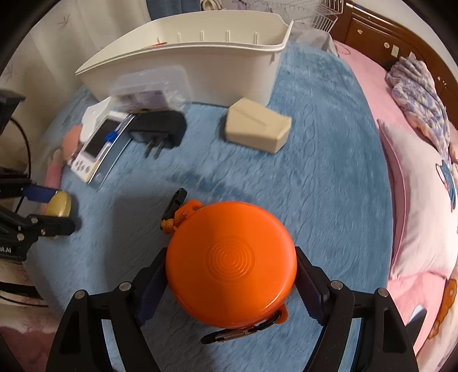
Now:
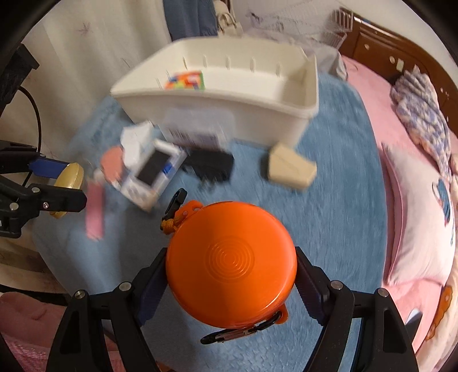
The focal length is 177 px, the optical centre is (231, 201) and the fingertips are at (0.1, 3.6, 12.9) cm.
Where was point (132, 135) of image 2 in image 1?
[91, 112]
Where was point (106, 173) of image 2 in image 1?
[65, 153]
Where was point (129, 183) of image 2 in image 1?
[79, 158]
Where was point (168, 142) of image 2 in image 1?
[120, 111]
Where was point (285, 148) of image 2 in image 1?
[249, 101]
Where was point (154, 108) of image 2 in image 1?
[111, 79]
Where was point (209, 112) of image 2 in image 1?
[159, 70]
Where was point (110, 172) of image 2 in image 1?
[68, 152]
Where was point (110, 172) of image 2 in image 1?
[68, 151]
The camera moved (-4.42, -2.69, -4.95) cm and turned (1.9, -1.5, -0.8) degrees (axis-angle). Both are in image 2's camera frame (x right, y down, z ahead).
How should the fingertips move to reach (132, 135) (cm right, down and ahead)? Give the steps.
In image 1: (91, 112)
Lens distortion: too large to triangulate
Estimated depth ~ 23.7 cm
Right of the camera ~ -16.0 cm
Down from the camera ~ -10.6 cm
From the fingertips = (right, down, depth) - fingertips = (-16.0, -10.6, 23.7) - (0.1, 3.6, 12.9) = (-16.1, -14.2, 10.8) cm
Would closing now pinch that exact spot? no
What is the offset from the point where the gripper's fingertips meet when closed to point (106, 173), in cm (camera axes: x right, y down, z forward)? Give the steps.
In image 1: (65, 153)
Lens distortion: too large to triangulate
Estimated depth ~ 21.7 cm
Right of the camera ~ -18.9 cm
Down from the camera ~ -4.4 cm
From the fingertips = (right, down, depth) - fingertips = (-18.9, -4.4, 21.7) - (0.1, 3.6, 12.9) = (-19.0, -8.0, 8.8) cm
Would closing now pinch that exact spot? no
